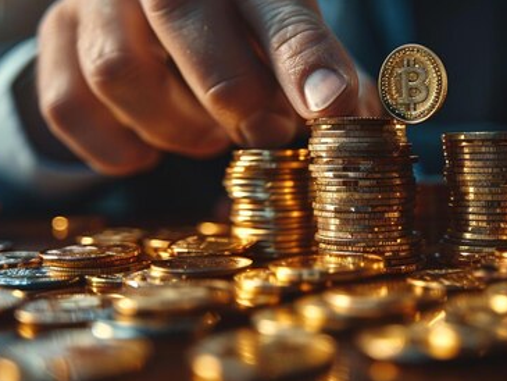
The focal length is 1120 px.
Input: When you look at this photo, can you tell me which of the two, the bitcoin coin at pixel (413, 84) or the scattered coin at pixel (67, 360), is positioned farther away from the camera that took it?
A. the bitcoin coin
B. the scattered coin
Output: A
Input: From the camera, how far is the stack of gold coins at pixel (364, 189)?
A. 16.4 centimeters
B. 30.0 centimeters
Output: B
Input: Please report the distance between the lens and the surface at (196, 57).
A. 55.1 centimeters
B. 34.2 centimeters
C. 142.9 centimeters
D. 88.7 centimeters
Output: B
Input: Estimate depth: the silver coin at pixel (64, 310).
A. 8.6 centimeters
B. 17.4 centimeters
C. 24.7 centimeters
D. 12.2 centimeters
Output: C
